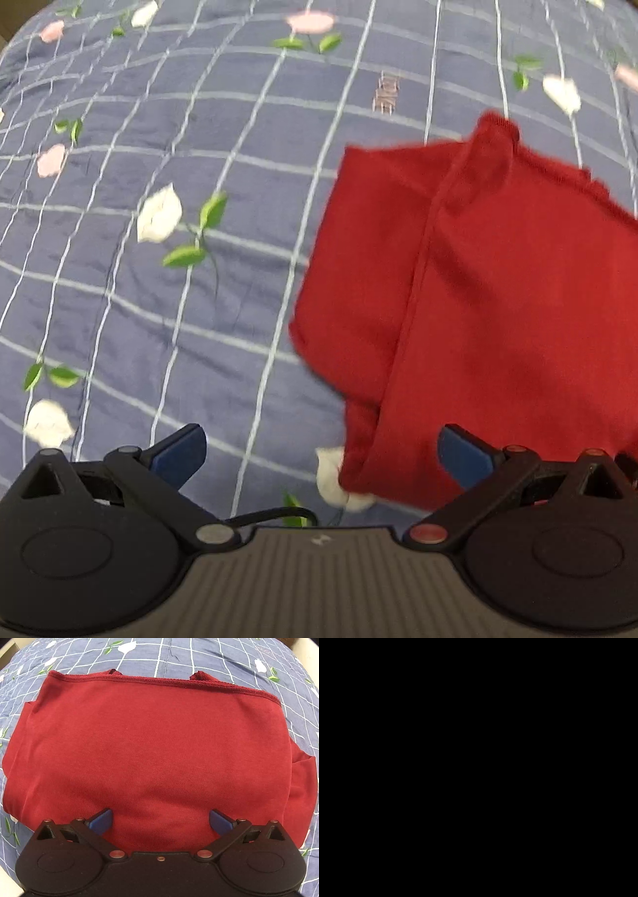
Estimate, in the real 3D scene, the distance from the surface at <259, 670> to the blue quilt at pixel <199, 655>.
The distance is about 15.5 centimetres.
Tell me the distance from the camera to the surface at <92, 869>.
About 4.3 centimetres.
How far into the scene is the blue quilt at pixel <199, 655>, counting from the camera?
It's roughly 24.0 centimetres from the lens.
How long would a straight line from the surface at <239, 660> to the surface at <183, 653> be?
Estimated: 13.6 centimetres.
what depth is the surface at <180, 670> at
Looks like 23.3 centimetres.
Find the distance between the surface at <259, 670> and the camera.
23.2 centimetres from the camera.
Distance of the surface at <183, 653> from the lens?
Estimated at 24.3 centimetres.
